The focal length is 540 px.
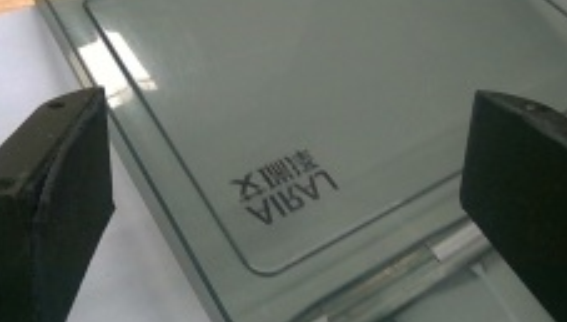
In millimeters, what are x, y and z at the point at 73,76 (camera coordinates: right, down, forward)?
(-63, -25, 156)

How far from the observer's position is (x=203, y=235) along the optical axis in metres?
0.136

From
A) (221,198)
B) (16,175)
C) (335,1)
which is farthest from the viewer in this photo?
(335,1)

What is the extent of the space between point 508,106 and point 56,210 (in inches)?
2.57

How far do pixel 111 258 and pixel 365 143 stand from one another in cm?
8.5

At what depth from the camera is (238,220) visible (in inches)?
5.53

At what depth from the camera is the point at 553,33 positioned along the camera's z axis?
0.768 ft

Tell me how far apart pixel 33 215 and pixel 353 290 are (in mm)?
73

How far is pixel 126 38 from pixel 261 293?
9.1cm

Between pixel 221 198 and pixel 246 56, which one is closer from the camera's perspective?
pixel 221 198

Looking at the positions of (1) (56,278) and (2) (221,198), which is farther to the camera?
(2) (221,198)

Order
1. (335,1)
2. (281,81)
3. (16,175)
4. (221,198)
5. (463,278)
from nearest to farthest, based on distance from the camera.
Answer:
(16,175) < (463,278) < (221,198) < (281,81) < (335,1)

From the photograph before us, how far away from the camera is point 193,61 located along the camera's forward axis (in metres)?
0.172

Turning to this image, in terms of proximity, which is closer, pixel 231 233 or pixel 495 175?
pixel 495 175

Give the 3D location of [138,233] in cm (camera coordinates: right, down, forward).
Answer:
(-3.9, 1.9, 14.3)

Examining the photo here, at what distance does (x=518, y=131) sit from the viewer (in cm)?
7.7

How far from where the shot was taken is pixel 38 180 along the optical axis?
6.8 centimetres

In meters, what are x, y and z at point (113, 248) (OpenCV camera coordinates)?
(-0.044, 0.023, 0.140)

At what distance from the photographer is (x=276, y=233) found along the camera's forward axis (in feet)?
0.468

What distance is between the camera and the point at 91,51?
0.161 m

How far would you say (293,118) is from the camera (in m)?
0.174

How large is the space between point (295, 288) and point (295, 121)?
0.193 ft
